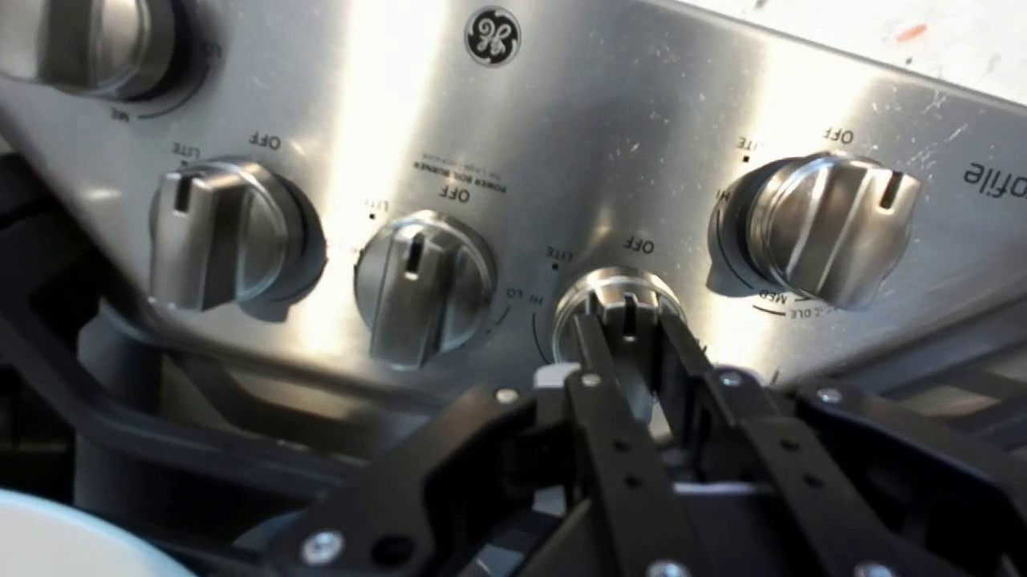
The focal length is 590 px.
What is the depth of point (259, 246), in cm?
17.0
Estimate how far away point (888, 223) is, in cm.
15.0
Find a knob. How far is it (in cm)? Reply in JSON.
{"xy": [426, 269], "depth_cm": 15.6}
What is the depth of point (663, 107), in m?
0.181
